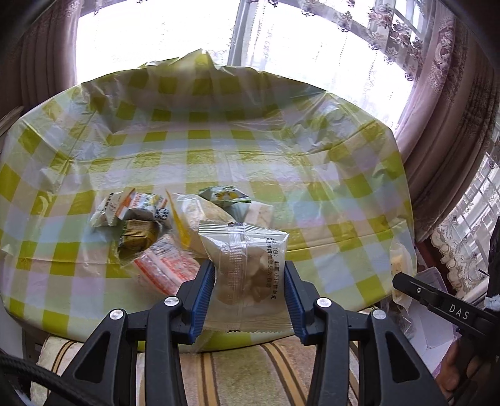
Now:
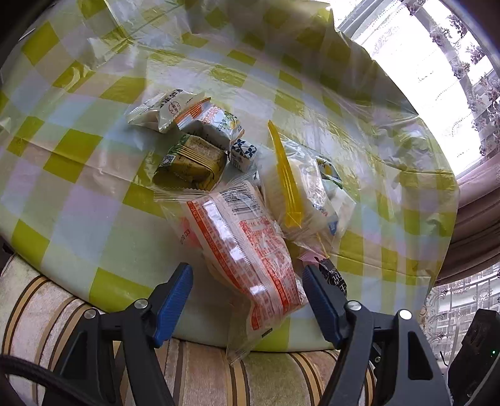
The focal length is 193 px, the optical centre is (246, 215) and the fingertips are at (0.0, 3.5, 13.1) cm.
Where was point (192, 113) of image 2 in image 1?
[125, 205]
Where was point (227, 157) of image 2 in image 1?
[158, 224]
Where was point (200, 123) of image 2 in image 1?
[131, 210]
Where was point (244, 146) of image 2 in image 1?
[161, 212]
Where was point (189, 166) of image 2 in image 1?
[133, 240]
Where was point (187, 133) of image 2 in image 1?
[126, 219]
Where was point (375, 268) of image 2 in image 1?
[327, 246]
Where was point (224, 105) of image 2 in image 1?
[149, 186]
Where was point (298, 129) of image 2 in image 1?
[210, 174]
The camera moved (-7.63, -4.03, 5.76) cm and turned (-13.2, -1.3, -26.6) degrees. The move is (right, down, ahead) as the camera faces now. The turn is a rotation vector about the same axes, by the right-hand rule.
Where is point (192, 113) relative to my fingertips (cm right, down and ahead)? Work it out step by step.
Match in image 1: (125, 205)
Lens distortion: too large to triangulate
Estimated depth ≈ 15.7 cm
Right of the camera ≈ -5.1 cm
Down from the camera ≈ -9.6 cm
Offset = (right, down, depth) - fingertips = (-5.1, -9.6, 15.7) - (0.0, 3.5, 13.1) = (-5.1, -13.1, 2.6) cm
Between the fingers? no
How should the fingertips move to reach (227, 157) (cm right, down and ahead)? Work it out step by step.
Match in image 1: (158, 224)
Lens distortion: too large to triangulate
Estimated depth ≈ 17.7 cm
Right of the camera ≈ -1.8 cm
Down from the camera ≈ -5.5 cm
Offset = (right, down, depth) - fingertips = (-1.8, -5.5, 17.7) - (0.0, 3.5, 13.1) = (-1.8, -9.0, 4.6) cm
Between the fingers? no
